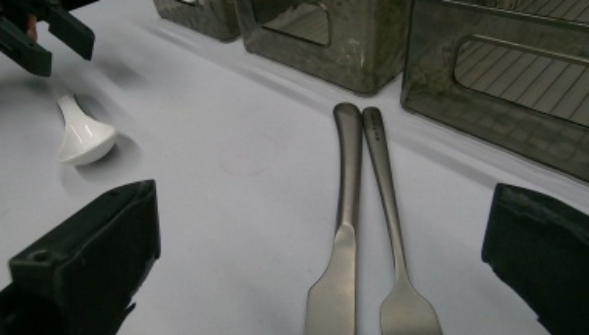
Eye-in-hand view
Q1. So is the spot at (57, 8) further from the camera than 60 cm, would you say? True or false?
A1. False.

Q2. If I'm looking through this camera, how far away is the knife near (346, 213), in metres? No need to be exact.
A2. About 0.18 m.

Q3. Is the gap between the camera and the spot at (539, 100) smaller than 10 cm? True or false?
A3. False.

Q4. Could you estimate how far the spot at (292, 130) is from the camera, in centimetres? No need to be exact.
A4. About 23 cm.

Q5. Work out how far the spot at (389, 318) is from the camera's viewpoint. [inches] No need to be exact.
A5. About 6 in.

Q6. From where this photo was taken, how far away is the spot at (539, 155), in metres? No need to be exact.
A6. About 0.19 m.

